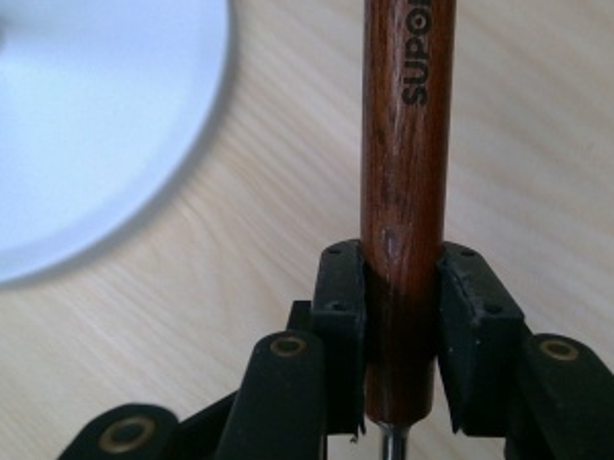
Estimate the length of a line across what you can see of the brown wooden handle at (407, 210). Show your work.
True size: about 1.6 cm
Endpoints: (360, 208), (444, 212)
Size in the image = sqrt((444 - 360)^2 + (212 - 208)^2) = 84 px
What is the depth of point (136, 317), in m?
0.175
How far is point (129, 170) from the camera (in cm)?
17.6
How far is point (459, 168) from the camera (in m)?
0.183
